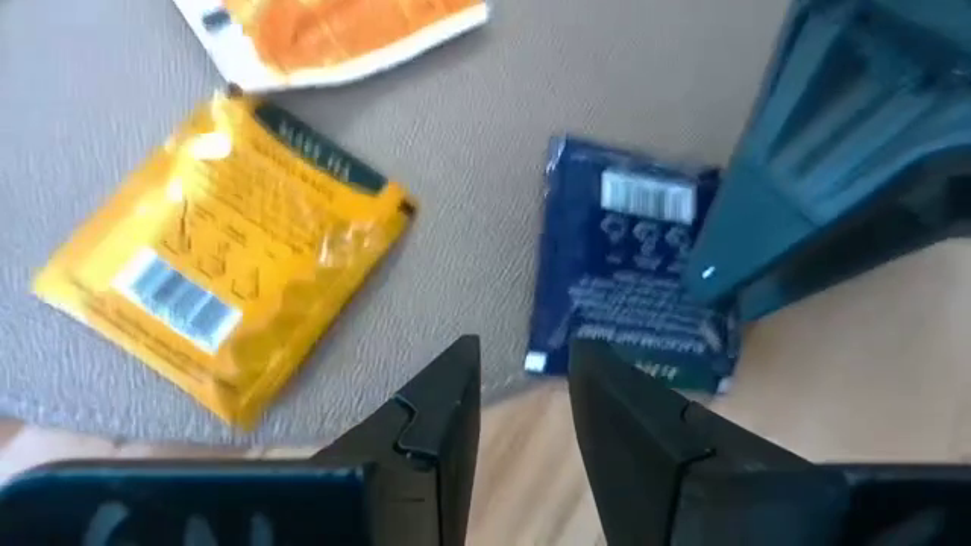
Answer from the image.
Wider than 3.9 cm? I mean the yellow sachet @ (x=214, y=258). (yes/no)
Answer:
Yes.
So how far away from us is the blue sachet @ (x=636, y=264) in this picture? Give it in cm. Reply in plain English.
Answer:
Looks like 15.2 cm.
What's the distance between the blue sachet @ (x=636, y=264) and the yellow sachet @ (x=214, y=258)? Give it in cm. Reply in plain English.
Answer:
Around 12.2 cm.
